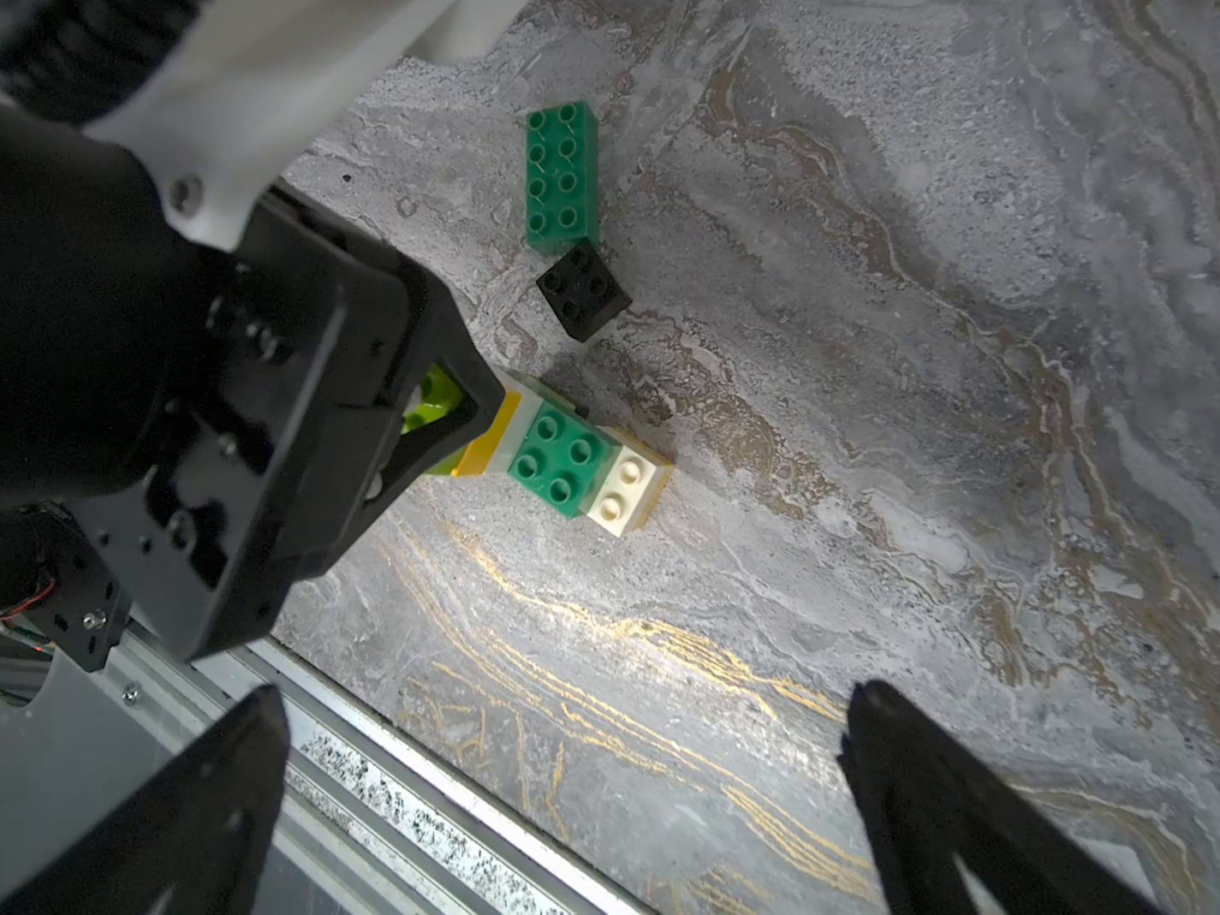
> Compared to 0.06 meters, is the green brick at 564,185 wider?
No.
